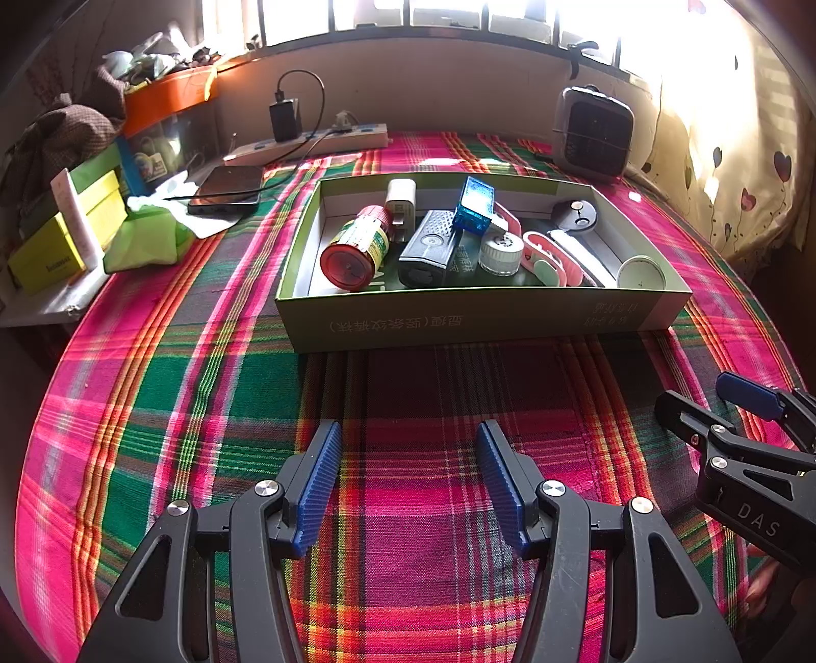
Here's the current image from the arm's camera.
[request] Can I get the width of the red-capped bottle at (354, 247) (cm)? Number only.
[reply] 3.0
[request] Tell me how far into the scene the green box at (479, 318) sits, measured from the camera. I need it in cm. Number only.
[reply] 14.1
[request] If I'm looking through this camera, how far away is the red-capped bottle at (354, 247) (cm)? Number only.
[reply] 15.6
